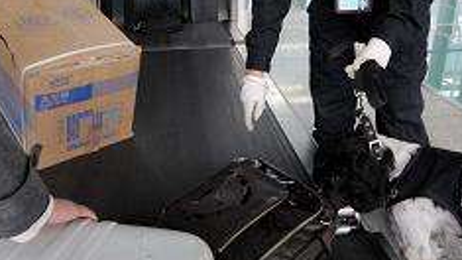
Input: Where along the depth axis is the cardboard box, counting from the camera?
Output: Around 144 cm.
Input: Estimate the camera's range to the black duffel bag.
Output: Depth: 116 cm.
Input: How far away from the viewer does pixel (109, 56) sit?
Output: I'd estimate 154 cm.
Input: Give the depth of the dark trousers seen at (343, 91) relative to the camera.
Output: About 188 cm.
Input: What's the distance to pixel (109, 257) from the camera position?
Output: That's 97 cm.
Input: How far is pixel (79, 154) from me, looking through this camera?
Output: Approximately 168 cm.
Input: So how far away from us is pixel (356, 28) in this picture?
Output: Depth: 179 cm.
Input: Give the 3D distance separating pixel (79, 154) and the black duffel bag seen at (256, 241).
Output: My estimate is 74 cm.
